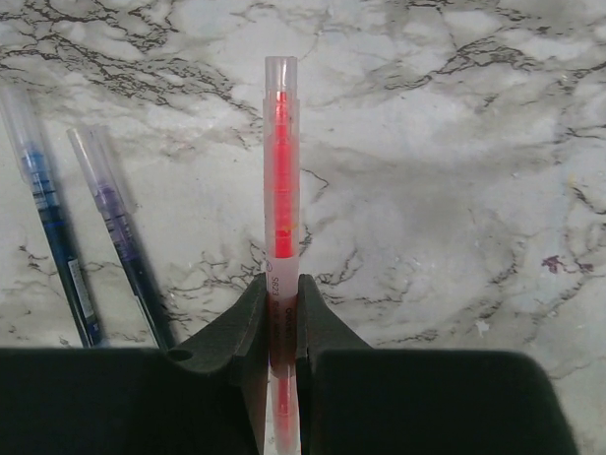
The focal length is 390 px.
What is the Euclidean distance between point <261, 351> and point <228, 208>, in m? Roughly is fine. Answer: 0.09 m
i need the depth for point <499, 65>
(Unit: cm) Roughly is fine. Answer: 17 cm
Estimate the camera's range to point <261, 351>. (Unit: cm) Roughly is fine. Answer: 11 cm
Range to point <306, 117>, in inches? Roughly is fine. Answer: 7 in
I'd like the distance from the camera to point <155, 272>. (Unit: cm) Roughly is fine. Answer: 20 cm
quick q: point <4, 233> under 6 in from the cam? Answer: no
